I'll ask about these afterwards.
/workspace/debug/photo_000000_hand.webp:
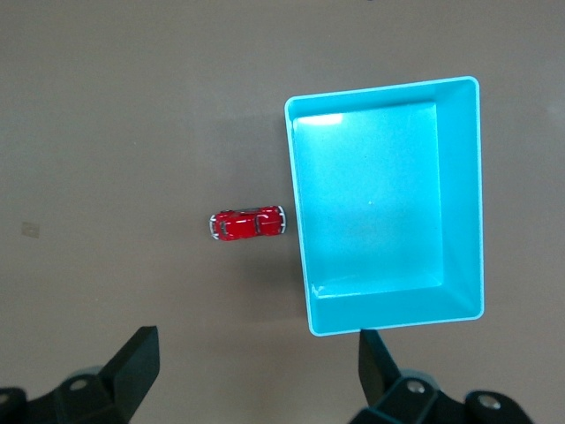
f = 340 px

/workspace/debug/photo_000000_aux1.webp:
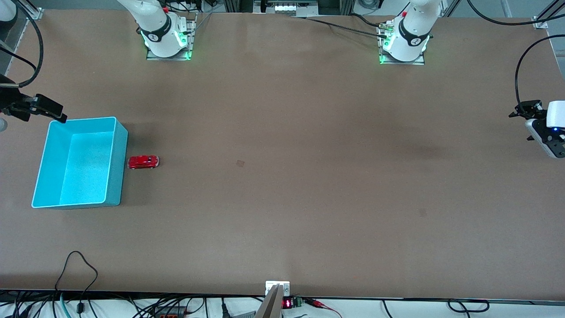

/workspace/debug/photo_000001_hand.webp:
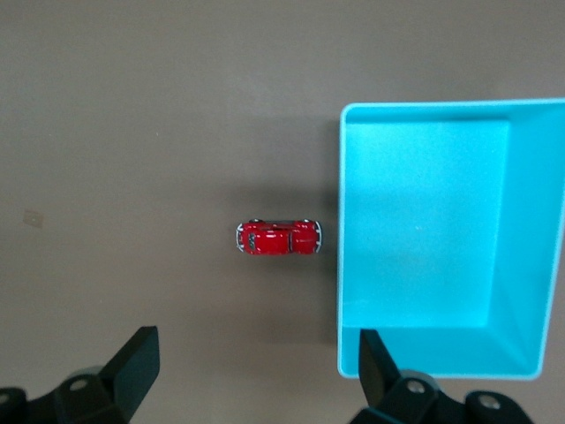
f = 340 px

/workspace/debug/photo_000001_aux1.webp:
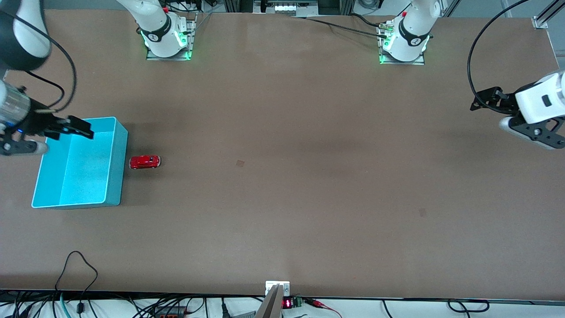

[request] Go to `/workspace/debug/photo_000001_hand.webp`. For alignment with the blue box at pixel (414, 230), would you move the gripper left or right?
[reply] right
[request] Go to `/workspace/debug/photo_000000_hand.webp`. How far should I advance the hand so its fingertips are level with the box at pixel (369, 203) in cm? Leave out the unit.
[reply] 37.8
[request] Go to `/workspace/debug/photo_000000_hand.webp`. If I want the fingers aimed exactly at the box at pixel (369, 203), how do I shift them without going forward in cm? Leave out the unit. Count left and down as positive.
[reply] -14.9, -3.1
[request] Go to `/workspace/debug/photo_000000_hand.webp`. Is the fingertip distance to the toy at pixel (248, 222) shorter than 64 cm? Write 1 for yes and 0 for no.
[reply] 1
